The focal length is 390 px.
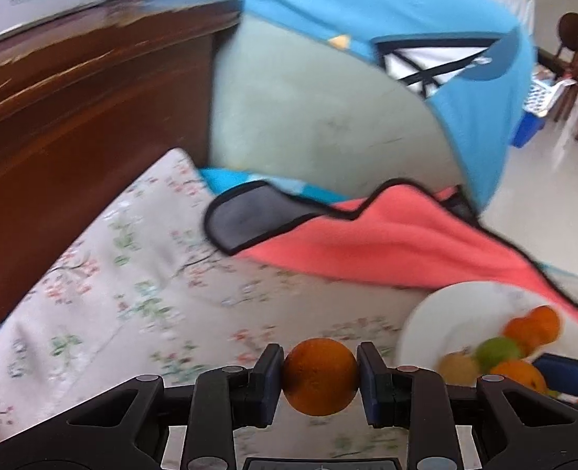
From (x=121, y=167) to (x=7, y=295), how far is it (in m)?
0.134

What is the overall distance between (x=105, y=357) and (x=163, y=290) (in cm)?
7.0

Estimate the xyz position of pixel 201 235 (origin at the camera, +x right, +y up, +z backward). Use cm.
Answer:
(-7.5, 0.0, -32.8)

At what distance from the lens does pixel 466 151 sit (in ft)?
1.110

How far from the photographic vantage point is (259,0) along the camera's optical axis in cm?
33.5

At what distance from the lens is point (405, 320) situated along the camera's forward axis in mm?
281

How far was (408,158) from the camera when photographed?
369 mm

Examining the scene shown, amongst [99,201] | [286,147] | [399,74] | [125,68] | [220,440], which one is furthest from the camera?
[286,147]

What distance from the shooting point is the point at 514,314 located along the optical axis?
0.281m

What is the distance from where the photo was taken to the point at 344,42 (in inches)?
12.87

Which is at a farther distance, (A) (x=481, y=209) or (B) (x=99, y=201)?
(A) (x=481, y=209)

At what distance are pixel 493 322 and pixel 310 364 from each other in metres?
0.216

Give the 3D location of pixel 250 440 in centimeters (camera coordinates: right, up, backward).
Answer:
(-2.3, -11.2, -19.4)

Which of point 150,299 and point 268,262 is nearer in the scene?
point 150,299

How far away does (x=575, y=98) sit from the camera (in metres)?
2.125

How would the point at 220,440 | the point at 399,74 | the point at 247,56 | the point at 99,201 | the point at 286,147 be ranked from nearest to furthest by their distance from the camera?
the point at 220,440, the point at 99,201, the point at 399,74, the point at 247,56, the point at 286,147

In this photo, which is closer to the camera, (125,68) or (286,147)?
(125,68)

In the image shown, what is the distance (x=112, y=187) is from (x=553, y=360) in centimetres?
31.0

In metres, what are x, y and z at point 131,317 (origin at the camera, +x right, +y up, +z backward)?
(-0.110, -0.056, -0.253)

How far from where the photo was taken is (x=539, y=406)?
7.0 cm

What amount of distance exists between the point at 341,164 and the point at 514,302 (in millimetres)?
219

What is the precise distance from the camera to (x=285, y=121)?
0.398 meters

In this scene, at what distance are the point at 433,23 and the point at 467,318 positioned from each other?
0.827 feet
